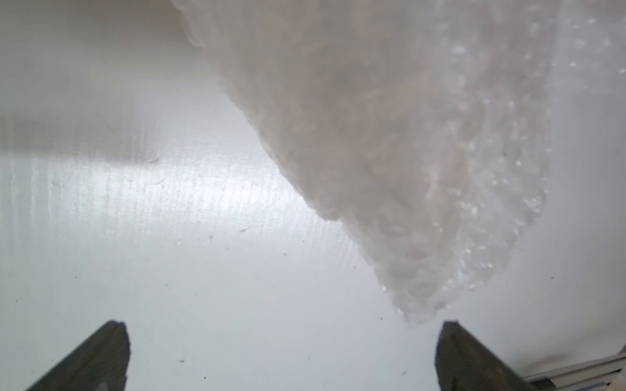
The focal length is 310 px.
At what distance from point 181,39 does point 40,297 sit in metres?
0.130

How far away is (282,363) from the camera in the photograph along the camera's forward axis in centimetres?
23.7

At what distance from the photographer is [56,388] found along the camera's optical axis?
6.7 centimetres

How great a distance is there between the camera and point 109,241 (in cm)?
14.1

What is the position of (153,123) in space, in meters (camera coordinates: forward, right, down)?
(0.124, -0.068, -0.029)

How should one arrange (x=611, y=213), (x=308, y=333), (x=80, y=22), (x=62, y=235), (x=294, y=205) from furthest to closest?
(x=611, y=213) > (x=308, y=333) > (x=294, y=205) > (x=62, y=235) > (x=80, y=22)

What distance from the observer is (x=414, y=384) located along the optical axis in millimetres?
332

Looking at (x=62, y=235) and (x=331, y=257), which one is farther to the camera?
(x=331, y=257)

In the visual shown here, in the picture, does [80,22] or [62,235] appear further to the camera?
[62,235]

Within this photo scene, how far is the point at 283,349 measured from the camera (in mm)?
229

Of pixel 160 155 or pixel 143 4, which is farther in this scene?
pixel 160 155

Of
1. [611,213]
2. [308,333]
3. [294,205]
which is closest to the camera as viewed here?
[294,205]

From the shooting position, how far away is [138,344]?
17.6 cm

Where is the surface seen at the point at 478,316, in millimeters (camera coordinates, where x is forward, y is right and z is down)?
(318, 149, 101)

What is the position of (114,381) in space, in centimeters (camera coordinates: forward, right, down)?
(8.8, -5.6, 4.8)

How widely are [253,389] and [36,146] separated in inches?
8.02

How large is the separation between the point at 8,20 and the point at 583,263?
0.468 meters

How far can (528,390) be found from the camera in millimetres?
78

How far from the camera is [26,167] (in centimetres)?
11.3

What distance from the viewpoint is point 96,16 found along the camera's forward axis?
99 millimetres

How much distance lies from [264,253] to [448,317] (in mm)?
197

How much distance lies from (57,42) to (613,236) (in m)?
0.472

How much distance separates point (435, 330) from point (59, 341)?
0.279 metres
